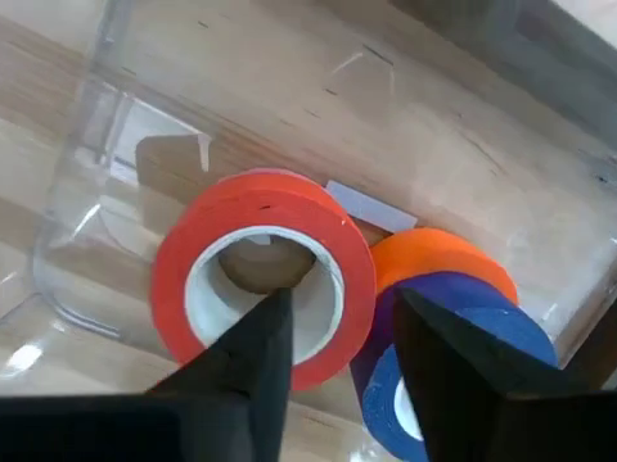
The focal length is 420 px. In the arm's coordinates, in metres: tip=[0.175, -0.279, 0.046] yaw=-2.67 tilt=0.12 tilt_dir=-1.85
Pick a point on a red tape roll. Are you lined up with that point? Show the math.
Red tape roll: at (262, 203)
Where the gripper would land: (347, 301)
Error right in the picture ≈ -0.021 m
Error up in the picture ≈ 0.027 m
Picture right, in the arm's axes = (cos(yaw), sin(yaw)) = (cos(-2.67), sin(-2.67)) = (-0.891, -0.454)
Picture up, in the arm's axes = (-sin(yaw), cos(yaw)) = (0.454, -0.891)
Move = error right * picture right + error up * picture up = -0.021 * (-0.891, -0.454) + 0.027 * (0.454, -0.891) = (0.031, -0.015) m
New position = tip + move = (0.175, -0.279) + (0.031, -0.015) = (0.206, -0.294) m
Length of the move = sqrt(0.031^2 + (-0.015)^2) = 0.034 m
Lined up (within 0.02 m)? 0.034 >= 0.02, so no
